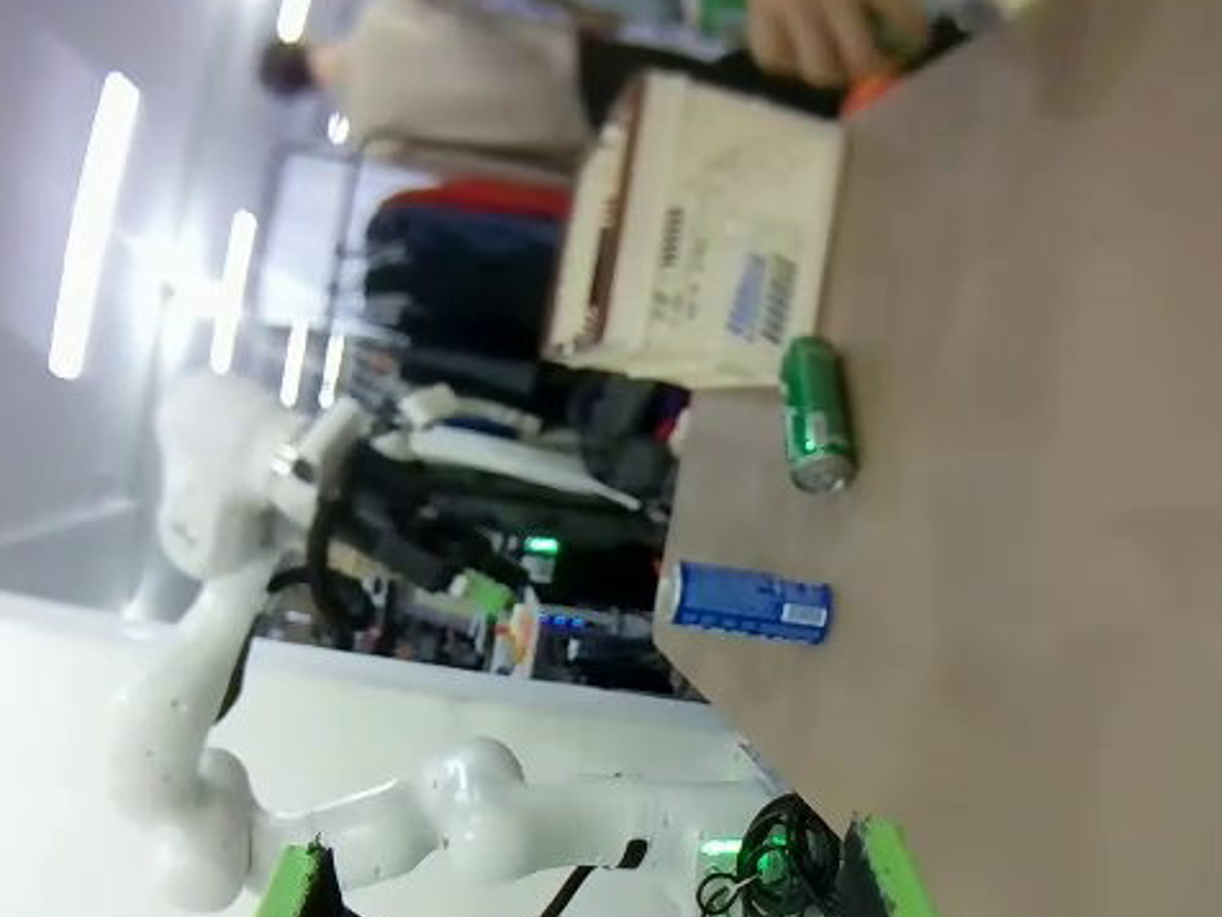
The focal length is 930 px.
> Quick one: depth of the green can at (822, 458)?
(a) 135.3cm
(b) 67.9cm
(b) 67.9cm
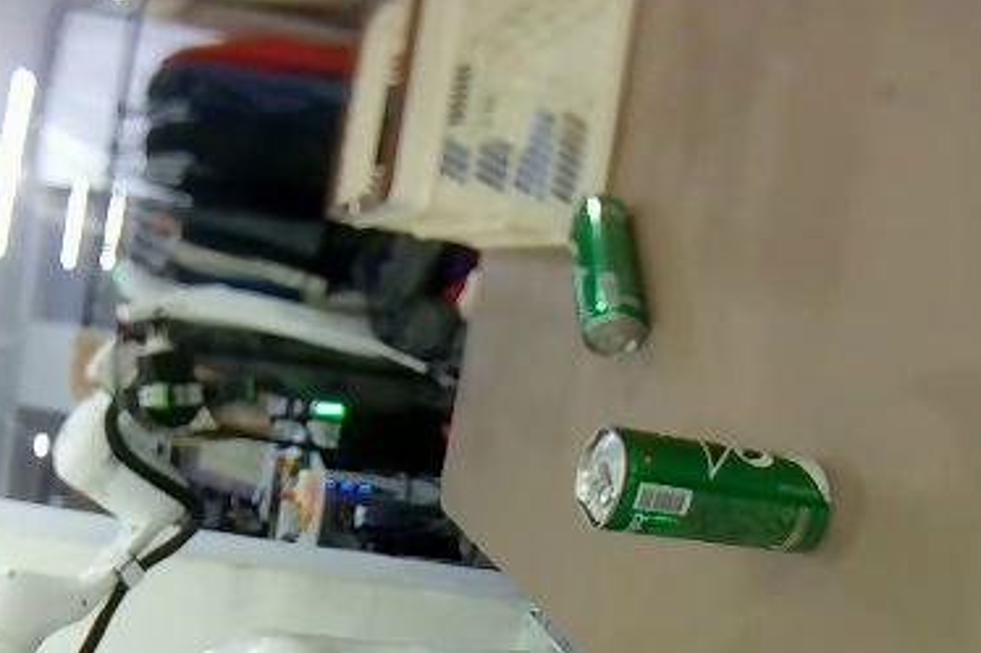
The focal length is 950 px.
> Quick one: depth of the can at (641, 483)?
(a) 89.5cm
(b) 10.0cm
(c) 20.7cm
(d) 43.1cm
(d) 43.1cm
